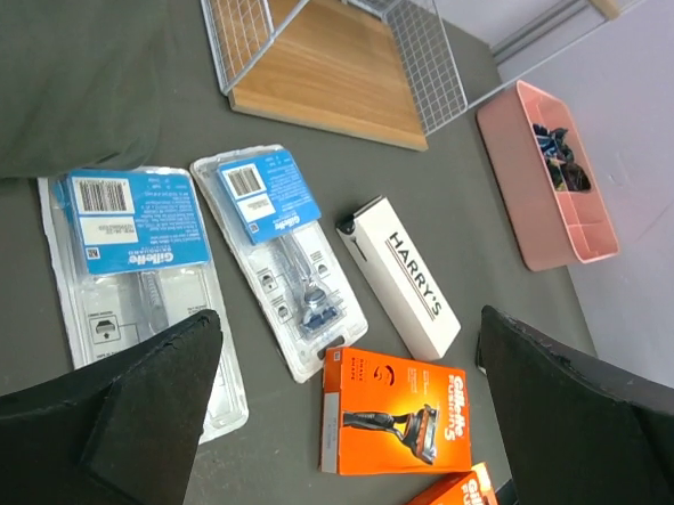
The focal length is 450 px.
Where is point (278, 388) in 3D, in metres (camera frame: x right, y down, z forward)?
(-0.045, 0.106, 0.348)

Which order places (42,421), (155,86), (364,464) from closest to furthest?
(42,421) → (155,86) → (364,464)

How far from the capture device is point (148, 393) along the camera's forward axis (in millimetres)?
97

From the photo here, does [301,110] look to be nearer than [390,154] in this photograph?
Yes

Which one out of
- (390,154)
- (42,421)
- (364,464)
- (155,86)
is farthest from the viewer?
(390,154)

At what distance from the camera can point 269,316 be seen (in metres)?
0.359

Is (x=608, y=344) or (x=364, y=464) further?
(x=608, y=344)

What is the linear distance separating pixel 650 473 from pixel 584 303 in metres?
0.894

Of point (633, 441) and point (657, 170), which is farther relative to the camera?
point (657, 170)

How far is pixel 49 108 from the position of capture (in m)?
0.219

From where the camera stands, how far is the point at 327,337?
394 mm

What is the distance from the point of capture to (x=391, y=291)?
43.9 centimetres

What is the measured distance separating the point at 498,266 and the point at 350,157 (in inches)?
11.72

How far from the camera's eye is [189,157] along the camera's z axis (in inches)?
14.13

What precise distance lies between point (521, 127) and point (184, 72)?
51.7 cm

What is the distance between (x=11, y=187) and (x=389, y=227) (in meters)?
0.306

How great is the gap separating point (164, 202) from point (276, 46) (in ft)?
0.750

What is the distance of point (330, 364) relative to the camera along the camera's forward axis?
1.230ft

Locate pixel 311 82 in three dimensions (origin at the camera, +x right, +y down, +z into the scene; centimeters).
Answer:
(-2.6, -17.8, 46.9)

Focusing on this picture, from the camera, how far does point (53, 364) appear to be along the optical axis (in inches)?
10.06

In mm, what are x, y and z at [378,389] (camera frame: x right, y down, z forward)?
(36, 119, 384)

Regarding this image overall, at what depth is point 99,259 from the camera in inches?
10.69

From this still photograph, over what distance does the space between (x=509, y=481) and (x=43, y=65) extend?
579mm
